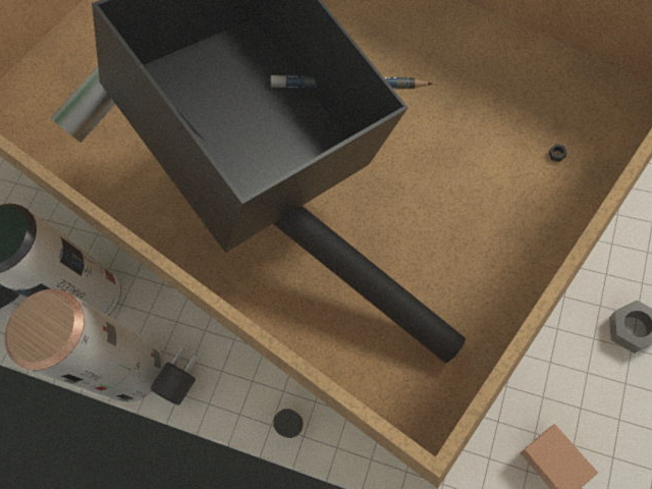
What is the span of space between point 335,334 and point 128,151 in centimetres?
27.7

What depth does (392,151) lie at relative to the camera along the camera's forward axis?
1.825ft

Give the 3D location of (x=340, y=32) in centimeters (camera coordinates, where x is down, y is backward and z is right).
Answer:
(-14.7, -42.7, 1.0)

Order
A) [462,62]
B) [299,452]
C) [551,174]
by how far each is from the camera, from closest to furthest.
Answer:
[299,452], [551,174], [462,62]

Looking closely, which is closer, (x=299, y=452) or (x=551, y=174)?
(x=299, y=452)

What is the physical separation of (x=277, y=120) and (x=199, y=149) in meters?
0.124

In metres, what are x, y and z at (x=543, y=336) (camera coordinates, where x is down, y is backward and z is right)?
(0.071, -0.473, 0.168)

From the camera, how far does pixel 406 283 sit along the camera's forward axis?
0.505 meters

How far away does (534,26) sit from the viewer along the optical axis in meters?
0.579

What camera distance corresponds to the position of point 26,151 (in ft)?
2.045

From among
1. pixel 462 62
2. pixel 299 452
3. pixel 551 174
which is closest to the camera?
pixel 299 452

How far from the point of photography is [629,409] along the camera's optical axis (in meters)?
0.443

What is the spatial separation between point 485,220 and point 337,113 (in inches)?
6.03

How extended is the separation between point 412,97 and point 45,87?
0.382 meters

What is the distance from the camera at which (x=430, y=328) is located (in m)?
0.454

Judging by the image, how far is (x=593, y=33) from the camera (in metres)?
0.539

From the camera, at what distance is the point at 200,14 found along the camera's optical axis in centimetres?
45.6

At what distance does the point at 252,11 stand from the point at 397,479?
0.378 meters

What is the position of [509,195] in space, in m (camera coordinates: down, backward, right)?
(-0.042, -0.521, 0.157)

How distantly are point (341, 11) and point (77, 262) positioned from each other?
1.175ft

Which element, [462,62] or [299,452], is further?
[462,62]

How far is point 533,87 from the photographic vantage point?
0.559 metres
